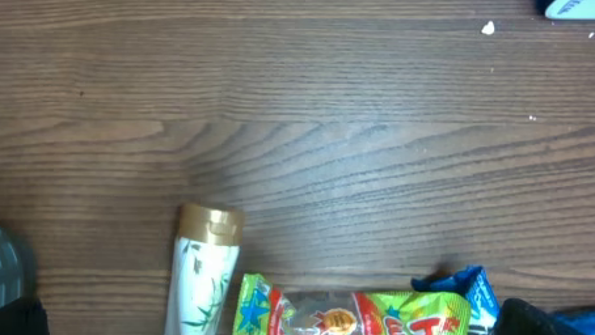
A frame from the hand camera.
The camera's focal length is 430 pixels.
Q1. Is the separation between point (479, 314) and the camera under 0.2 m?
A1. No.

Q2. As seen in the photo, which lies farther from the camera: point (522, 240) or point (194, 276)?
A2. Point (522, 240).

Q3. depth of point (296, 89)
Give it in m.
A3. ~0.360 m.

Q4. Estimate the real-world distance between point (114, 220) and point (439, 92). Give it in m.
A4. ~0.292 m.

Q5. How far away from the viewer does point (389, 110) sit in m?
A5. ~0.366 m.

